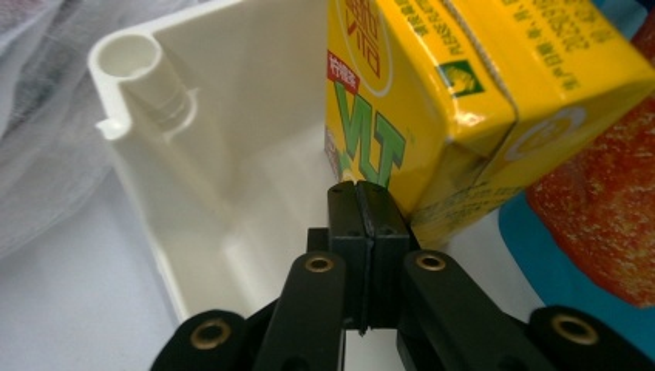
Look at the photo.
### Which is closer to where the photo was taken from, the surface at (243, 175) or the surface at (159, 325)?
The surface at (159, 325).

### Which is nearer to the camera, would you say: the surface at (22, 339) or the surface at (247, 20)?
The surface at (247, 20).

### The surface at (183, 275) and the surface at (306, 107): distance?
Around 89 mm.

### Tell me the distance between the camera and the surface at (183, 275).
Around 124 mm.

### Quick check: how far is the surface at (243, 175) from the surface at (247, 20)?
Around 73 mm.

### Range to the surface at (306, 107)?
Around 157 mm.

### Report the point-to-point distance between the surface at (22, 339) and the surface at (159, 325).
Around 53 mm.

